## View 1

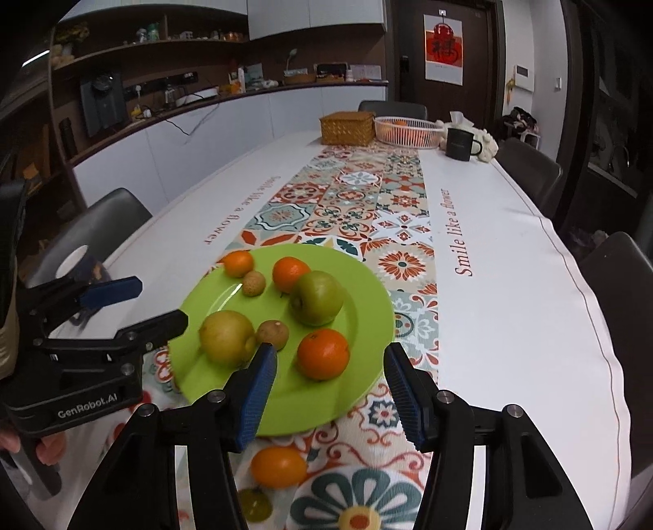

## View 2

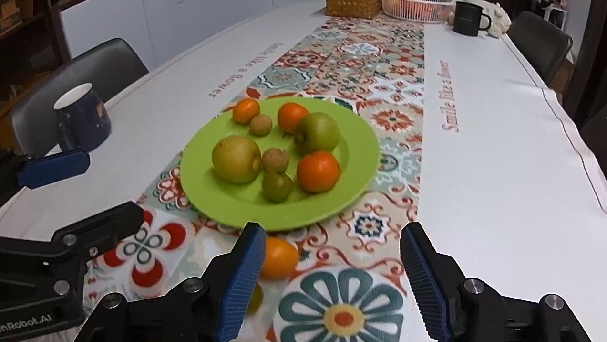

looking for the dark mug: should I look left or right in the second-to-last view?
Right
